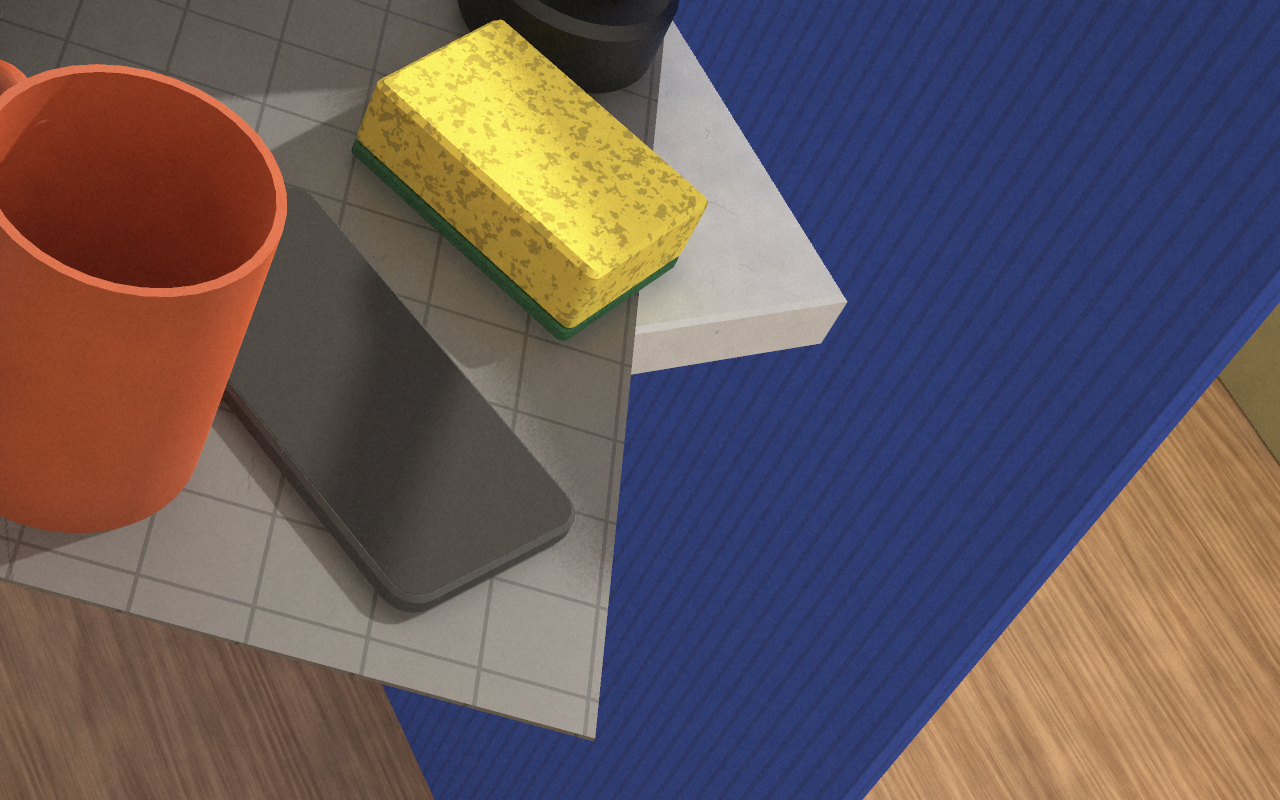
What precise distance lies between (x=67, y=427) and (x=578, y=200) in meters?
0.217

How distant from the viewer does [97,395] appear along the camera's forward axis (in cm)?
64.8

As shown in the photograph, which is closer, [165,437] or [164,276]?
[165,437]

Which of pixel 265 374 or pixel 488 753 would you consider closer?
pixel 265 374

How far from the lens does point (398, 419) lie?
0.755m

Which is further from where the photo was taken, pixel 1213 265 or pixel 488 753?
pixel 488 753

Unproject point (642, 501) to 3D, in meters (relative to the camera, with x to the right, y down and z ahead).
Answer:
(0.002, 0.062, 1.460)

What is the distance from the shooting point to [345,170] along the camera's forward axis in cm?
82.9

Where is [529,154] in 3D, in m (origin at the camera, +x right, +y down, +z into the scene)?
(-0.038, -0.083, 0.814)

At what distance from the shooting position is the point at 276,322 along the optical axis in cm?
76.3

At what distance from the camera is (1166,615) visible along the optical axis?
2.155 meters

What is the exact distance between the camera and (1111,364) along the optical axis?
1104 millimetres

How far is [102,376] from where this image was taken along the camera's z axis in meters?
0.642

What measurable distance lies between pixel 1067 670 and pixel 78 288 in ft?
5.125

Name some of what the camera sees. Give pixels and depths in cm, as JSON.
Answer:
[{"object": "sponge", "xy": [528, 177], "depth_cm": 80.6}]

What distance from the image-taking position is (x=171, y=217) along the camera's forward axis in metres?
0.706

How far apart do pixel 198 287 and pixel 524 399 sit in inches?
7.22

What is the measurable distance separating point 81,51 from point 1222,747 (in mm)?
1498
